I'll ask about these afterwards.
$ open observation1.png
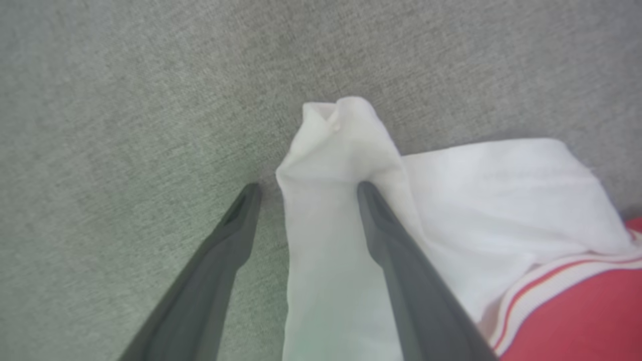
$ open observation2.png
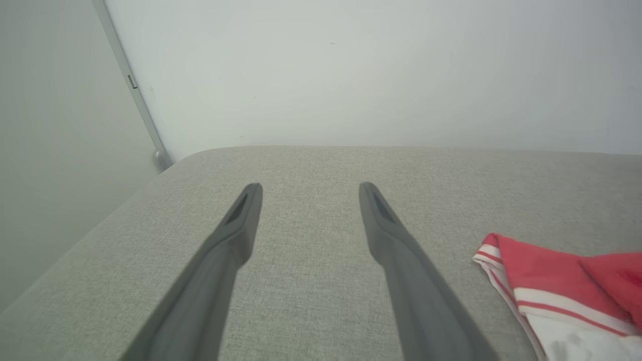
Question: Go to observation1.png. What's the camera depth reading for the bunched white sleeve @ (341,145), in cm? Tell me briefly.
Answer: Maybe 9.0 centimeters.

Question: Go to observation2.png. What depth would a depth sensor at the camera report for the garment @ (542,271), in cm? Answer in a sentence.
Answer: The depth is 18.6 centimeters.

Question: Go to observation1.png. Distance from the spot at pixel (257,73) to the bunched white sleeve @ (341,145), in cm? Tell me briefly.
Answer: roughly 3.9 centimeters

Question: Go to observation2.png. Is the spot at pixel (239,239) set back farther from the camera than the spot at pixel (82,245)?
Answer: no

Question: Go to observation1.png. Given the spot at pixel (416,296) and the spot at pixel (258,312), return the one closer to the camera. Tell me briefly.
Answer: The spot at pixel (416,296), I think.

